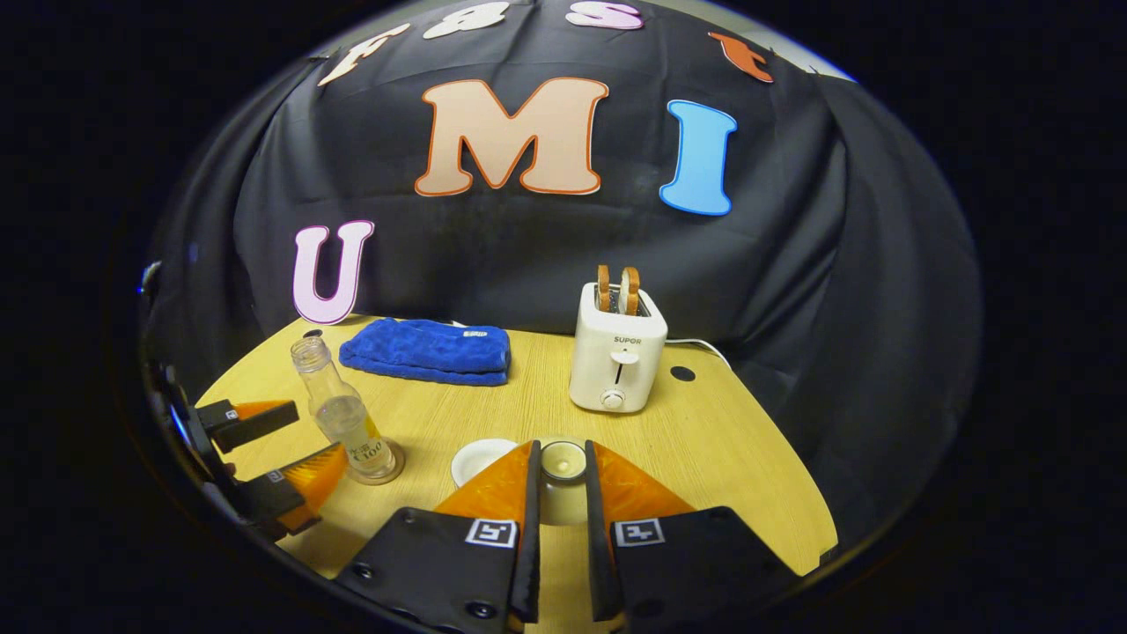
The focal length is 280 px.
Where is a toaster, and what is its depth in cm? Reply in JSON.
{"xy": [620, 340], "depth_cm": 37.2}
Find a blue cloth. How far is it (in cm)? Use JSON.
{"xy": [412, 349], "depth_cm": 49.4}
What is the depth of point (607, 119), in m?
0.428
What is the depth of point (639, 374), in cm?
39.4
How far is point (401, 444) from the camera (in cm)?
31.6
